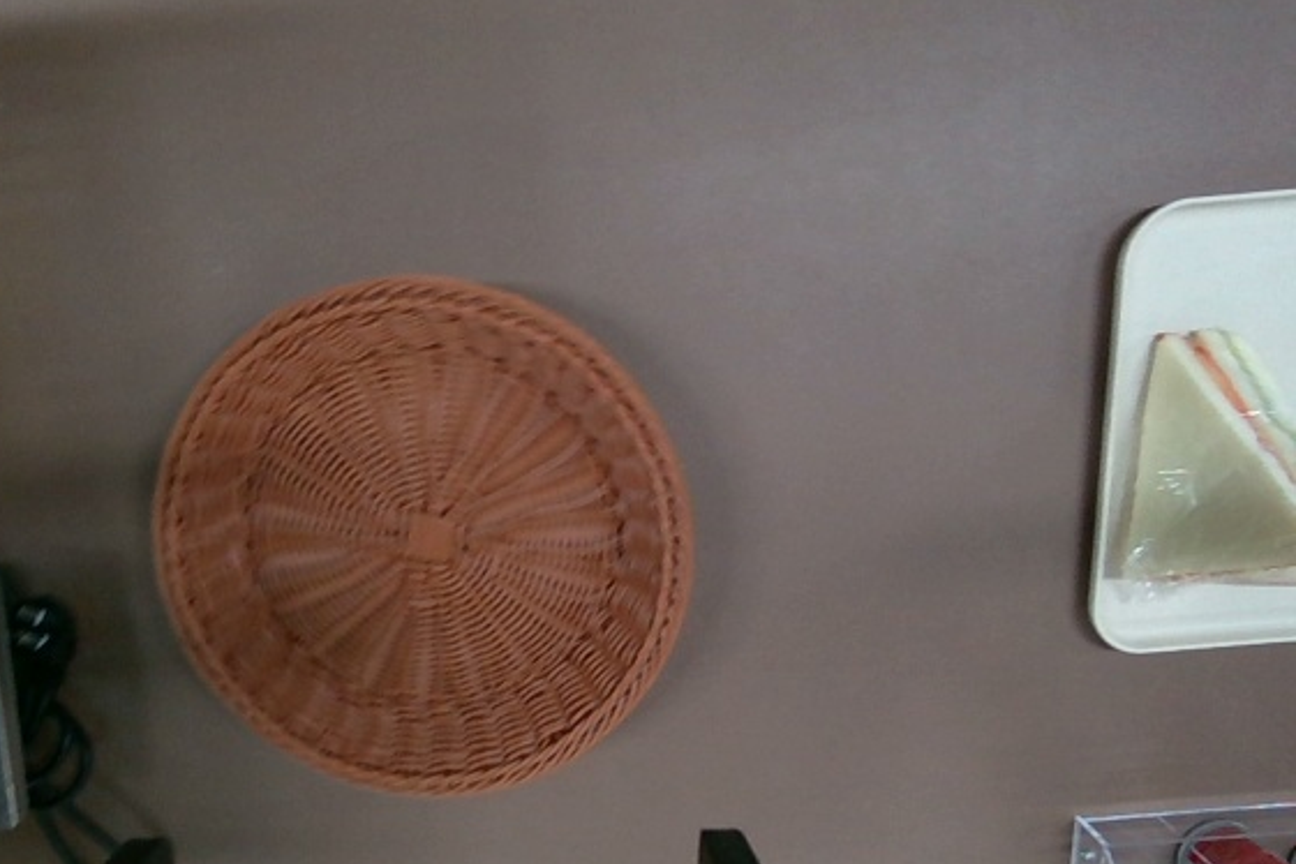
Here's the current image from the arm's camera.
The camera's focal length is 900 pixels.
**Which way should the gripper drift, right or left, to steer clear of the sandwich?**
left

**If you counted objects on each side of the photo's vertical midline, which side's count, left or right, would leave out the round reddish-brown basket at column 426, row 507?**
right

